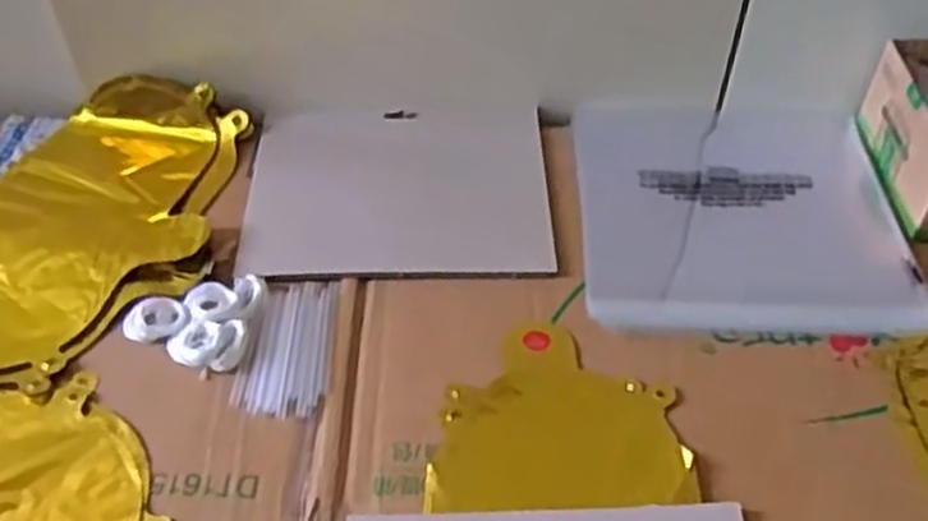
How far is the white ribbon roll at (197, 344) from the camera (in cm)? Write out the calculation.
Edge pixels: (166, 345), (220, 345)
Physical size ≈ 3.0 cm
Apparent size = 220 − 166 = 54 px
Focal length ≈ 930 px
Distance = focal length × physical size / apparent size = 930 × 3.0 / 54 = 51.7 cm
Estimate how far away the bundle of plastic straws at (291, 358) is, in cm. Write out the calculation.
Edge pixels: (284, 283), (284, 418)
Physical size ≈ 7.6 cm
Apparent size = 418 − 283 = 135 px
Distance = focal length × physical size / apparent size = 930 × 7.6 / 135 = 52.4 cm
